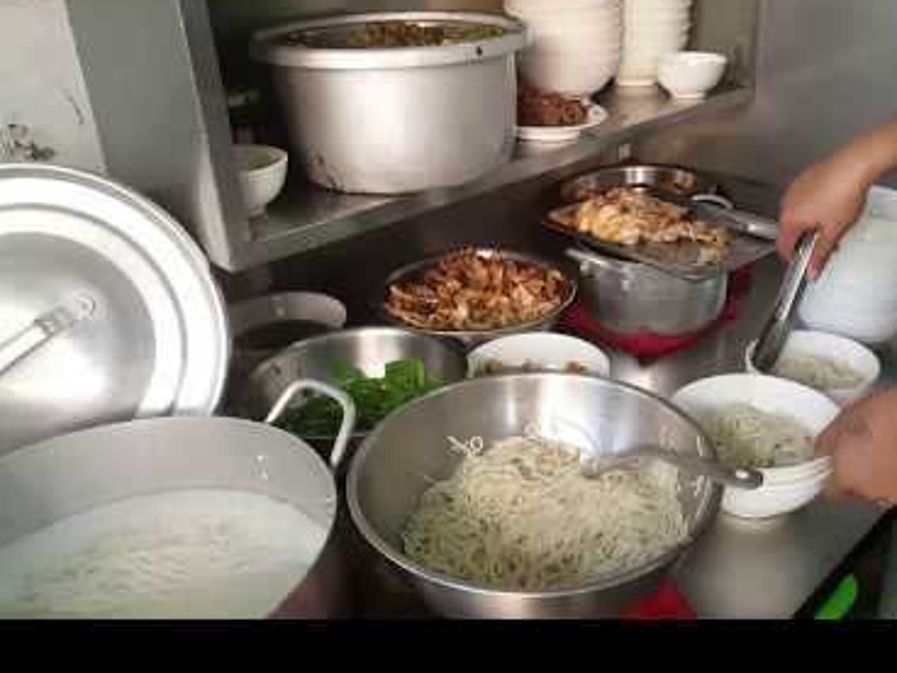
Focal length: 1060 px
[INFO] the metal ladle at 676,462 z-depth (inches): 42.6
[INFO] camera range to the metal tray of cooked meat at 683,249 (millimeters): 1590
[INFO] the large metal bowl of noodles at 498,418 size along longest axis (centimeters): 40.0
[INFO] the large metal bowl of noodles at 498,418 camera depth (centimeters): 121.8
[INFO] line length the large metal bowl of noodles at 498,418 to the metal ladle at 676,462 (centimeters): 23.7
